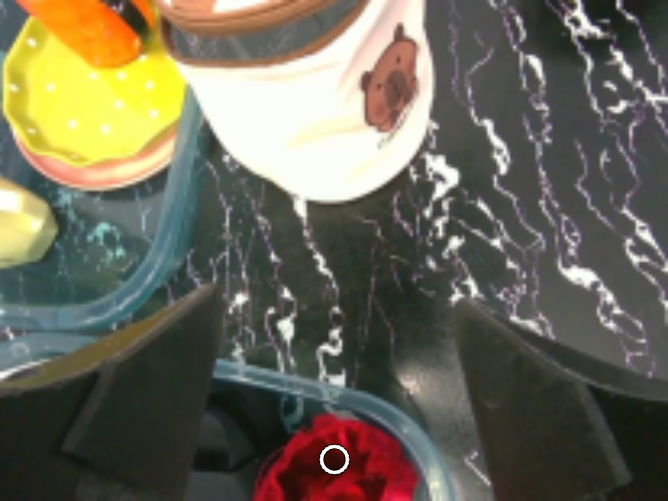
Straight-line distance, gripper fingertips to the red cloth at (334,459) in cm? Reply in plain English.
It measures 16.2 cm.
